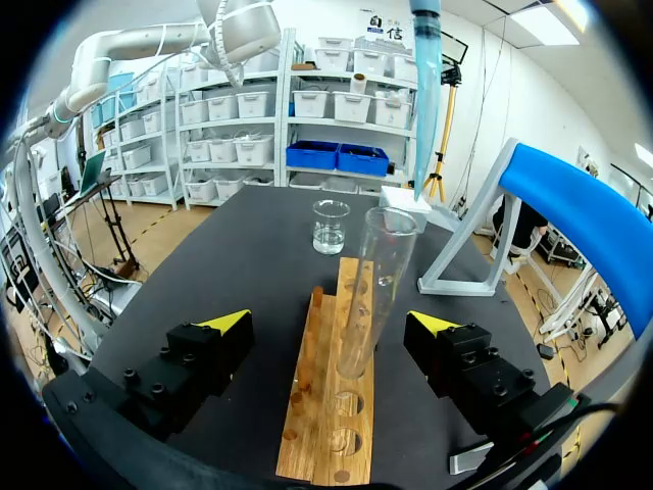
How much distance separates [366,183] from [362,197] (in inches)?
60.50

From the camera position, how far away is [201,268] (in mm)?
326

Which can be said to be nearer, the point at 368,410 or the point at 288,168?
the point at 368,410

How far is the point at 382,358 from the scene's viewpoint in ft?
0.74

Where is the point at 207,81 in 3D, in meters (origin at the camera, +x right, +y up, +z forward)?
(-1.174, 1.500, 1.386)

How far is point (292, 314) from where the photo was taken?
27.5 centimetres

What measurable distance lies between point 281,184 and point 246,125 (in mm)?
866

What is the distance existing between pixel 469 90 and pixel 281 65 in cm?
194.6

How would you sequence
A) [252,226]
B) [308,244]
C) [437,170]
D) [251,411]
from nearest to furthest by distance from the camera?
[251,411] < [308,244] < [252,226] < [437,170]

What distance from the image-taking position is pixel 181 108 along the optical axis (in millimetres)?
1516

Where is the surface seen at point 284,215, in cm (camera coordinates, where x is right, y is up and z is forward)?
(-11.3, 5.5, 51.1)

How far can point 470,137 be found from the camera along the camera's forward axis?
1.84 m

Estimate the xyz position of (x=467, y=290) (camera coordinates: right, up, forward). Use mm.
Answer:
(239, -91, 313)

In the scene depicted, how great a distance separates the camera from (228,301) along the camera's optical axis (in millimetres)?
279

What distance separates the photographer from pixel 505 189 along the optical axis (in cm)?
20.1

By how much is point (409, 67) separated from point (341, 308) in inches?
72.13

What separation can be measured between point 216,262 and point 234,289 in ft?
0.26

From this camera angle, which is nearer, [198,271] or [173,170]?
[198,271]

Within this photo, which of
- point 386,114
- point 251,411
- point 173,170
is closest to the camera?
point 251,411

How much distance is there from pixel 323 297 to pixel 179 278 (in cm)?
25.2

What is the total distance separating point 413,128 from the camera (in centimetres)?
182.5

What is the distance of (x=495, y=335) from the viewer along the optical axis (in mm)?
240

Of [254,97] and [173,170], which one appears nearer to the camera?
[254,97]
